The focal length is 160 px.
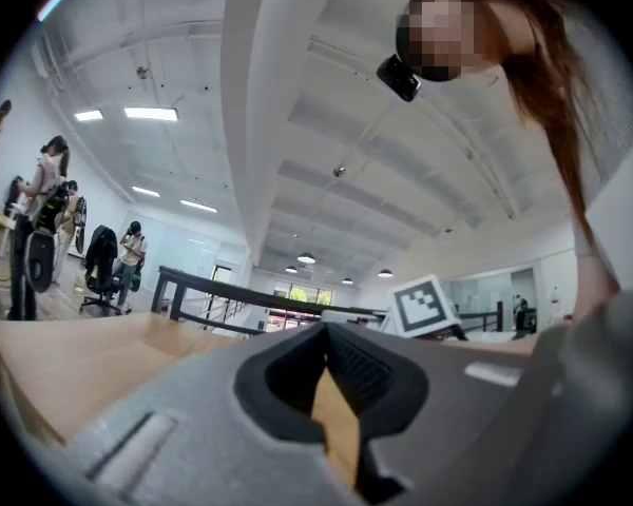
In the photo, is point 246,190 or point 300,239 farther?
point 300,239

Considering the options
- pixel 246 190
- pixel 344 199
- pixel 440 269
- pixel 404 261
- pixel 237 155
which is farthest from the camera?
pixel 404 261

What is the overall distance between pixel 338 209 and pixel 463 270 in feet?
13.790

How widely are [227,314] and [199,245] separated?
2.709 meters

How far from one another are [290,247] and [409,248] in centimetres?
452.7

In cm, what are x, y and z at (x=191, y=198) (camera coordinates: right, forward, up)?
(-404.7, 420.2, 172.1)

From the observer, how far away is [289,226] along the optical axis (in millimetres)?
5428

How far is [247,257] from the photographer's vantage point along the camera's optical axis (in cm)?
459.9

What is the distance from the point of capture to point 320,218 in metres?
4.604

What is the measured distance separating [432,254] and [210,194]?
24.339 feet

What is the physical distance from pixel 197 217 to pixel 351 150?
5.036 metres

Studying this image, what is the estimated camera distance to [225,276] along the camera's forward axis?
5687mm

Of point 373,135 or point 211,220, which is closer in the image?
point 373,135

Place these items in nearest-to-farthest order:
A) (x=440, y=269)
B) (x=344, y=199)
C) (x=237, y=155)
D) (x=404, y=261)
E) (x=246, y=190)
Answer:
1. (x=237, y=155)
2. (x=246, y=190)
3. (x=344, y=199)
4. (x=440, y=269)
5. (x=404, y=261)

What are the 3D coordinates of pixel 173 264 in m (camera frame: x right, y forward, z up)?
(-4.178, 3.746, -0.366)

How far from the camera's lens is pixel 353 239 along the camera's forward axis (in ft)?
18.282

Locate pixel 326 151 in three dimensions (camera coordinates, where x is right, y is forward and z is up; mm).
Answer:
(179, 2545, 1830)

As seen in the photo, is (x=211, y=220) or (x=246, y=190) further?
(x=211, y=220)

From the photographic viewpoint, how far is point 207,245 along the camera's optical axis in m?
4.337

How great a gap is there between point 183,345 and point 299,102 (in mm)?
2746

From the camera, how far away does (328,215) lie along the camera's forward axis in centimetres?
468.3

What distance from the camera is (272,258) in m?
6.371

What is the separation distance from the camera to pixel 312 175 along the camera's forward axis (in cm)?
327.0
